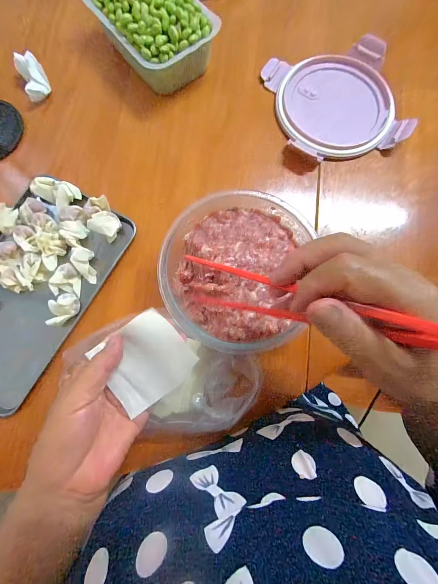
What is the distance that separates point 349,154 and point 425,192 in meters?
0.11

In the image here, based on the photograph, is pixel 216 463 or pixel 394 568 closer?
pixel 394 568

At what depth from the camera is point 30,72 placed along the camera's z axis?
0.36m

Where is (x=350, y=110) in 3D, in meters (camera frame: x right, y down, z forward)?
(0.190, -0.262, 0.374)

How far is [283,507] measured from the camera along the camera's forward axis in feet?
0.62

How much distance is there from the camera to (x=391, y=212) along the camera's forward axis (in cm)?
34.6

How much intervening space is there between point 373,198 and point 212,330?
0.29 meters

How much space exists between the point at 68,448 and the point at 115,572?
87 mm

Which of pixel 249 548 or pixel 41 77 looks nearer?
pixel 249 548

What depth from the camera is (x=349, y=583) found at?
0.15 metres

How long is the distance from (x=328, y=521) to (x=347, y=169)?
390 millimetres

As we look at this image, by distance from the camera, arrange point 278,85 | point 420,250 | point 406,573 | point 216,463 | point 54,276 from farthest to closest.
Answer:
point 278,85 > point 420,250 > point 54,276 > point 216,463 > point 406,573

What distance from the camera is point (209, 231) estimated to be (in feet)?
0.93

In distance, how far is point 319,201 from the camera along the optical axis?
35.2 cm

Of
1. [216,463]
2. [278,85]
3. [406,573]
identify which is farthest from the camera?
[278,85]

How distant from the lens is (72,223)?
0.32 metres

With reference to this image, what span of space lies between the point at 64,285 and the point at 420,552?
389mm

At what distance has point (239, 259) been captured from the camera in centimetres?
26.7

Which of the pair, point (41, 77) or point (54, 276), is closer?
point (54, 276)

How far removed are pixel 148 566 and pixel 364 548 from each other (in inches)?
5.54

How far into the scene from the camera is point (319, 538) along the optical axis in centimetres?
17.0

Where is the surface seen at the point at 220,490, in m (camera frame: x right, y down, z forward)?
(0.002, 0.163, 0.212)

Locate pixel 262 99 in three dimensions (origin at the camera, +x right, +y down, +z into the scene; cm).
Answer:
(6.4, -28.1, 37.8)
